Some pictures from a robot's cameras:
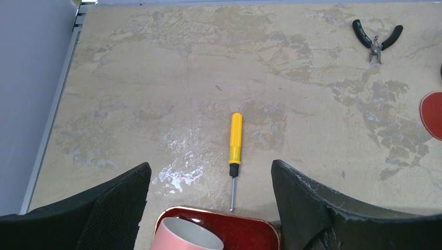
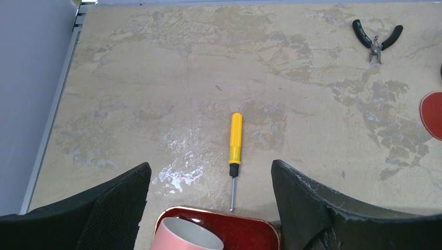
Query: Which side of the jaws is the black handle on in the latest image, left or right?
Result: Right.
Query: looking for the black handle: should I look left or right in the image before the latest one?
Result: Right.
